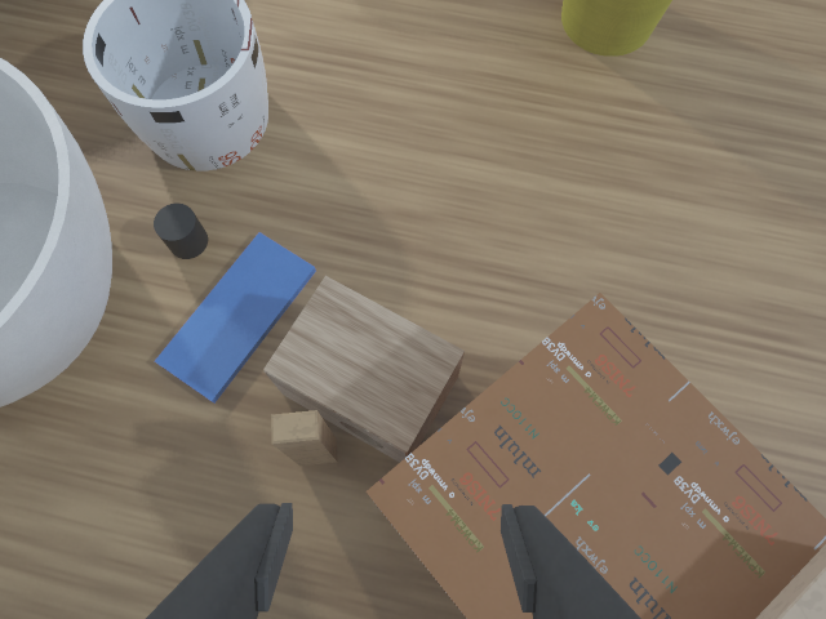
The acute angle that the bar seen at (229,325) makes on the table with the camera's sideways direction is 56 degrees.
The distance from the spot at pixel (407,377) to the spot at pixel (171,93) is 19 cm.
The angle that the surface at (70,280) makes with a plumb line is 5 degrees.
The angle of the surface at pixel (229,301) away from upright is 90 degrees.
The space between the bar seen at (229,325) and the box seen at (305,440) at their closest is 4 cm.
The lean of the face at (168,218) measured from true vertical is 90 degrees.
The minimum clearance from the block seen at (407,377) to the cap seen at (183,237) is 7 cm.
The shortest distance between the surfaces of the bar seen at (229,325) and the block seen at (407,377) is 2 cm.
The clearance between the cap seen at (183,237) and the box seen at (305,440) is 10 cm.
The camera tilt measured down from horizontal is 71 degrees.
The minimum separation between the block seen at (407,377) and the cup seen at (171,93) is 9 cm.
